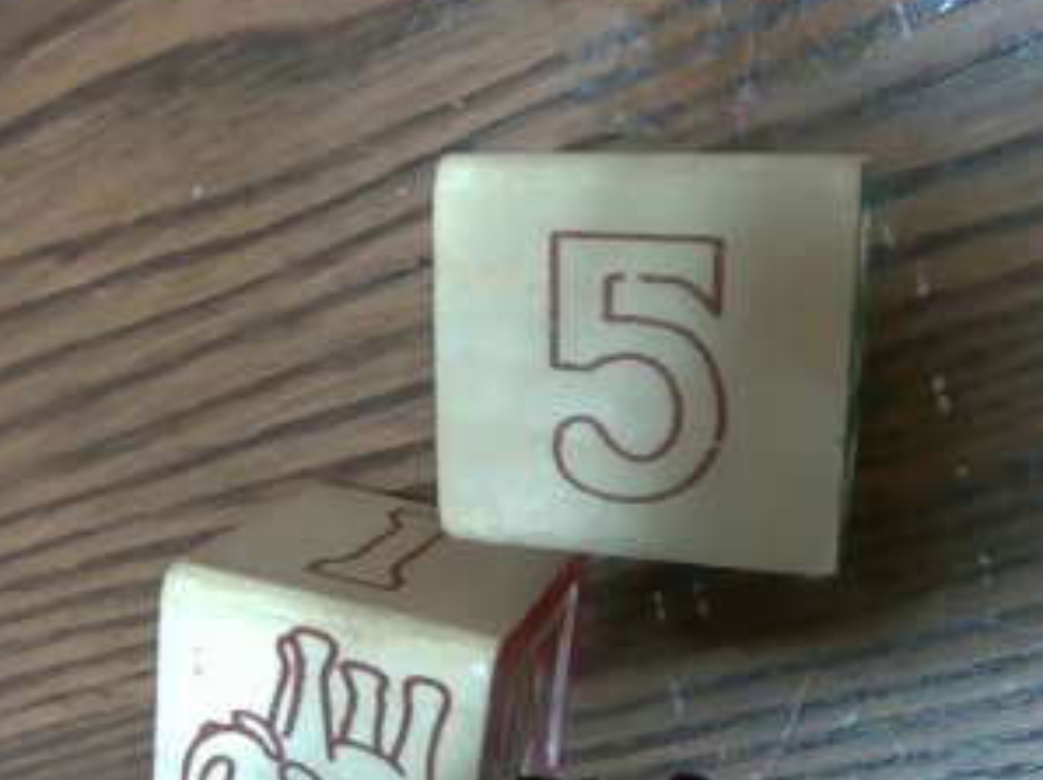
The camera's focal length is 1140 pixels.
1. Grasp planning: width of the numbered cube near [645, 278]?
Close to 0.030 metres.
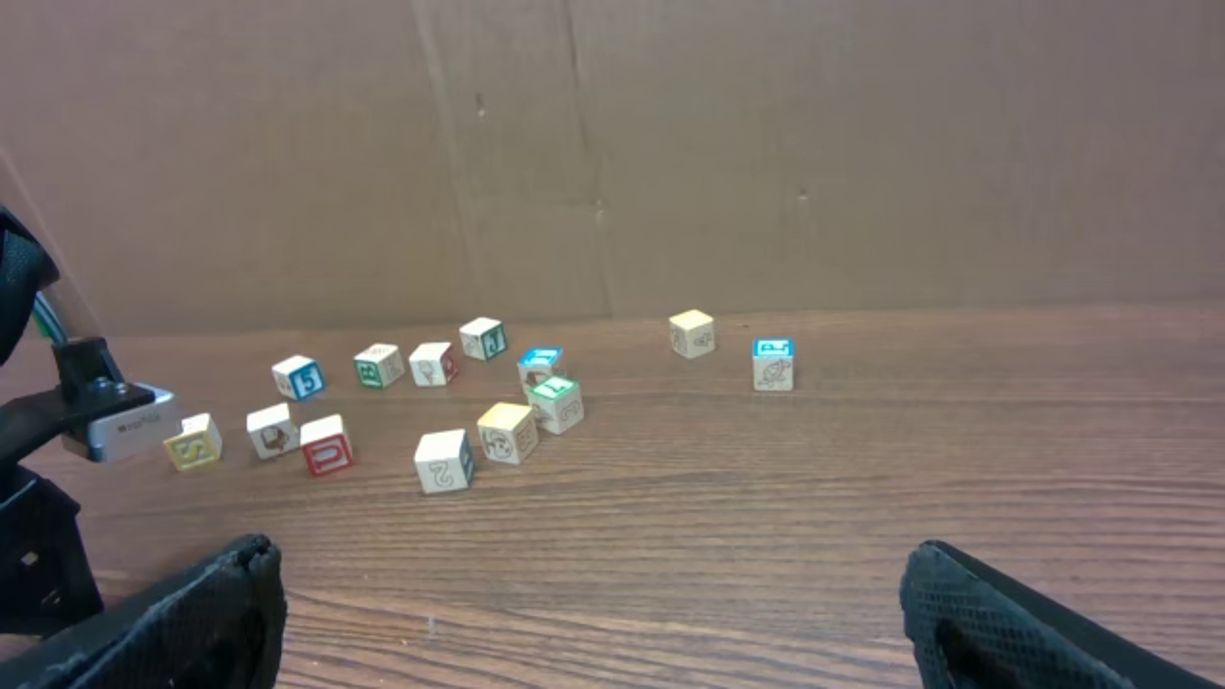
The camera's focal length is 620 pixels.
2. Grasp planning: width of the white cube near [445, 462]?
Close to 0.036 metres.
